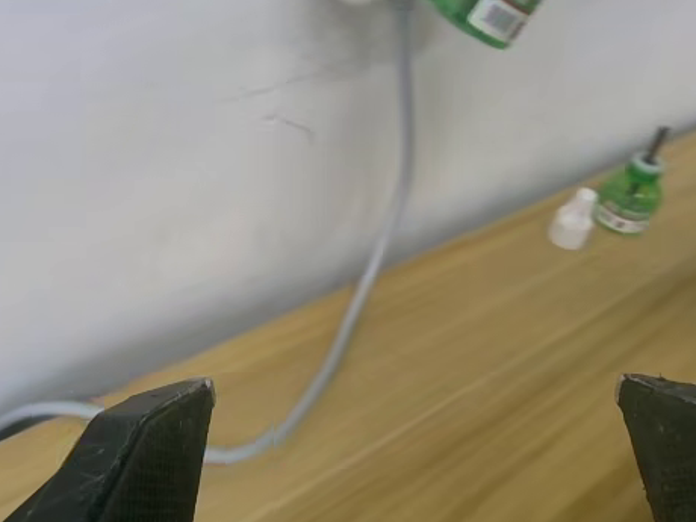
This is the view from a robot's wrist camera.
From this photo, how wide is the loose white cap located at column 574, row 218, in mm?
roughly 25mm
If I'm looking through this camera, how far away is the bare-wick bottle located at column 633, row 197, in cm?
I'd estimate 41.9cm.
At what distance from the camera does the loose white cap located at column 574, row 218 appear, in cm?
It's 40.3cm away.
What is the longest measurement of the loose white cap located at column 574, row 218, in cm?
That's around 4.1cm.
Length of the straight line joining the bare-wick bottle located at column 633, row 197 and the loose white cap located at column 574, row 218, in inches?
approx 2.1in
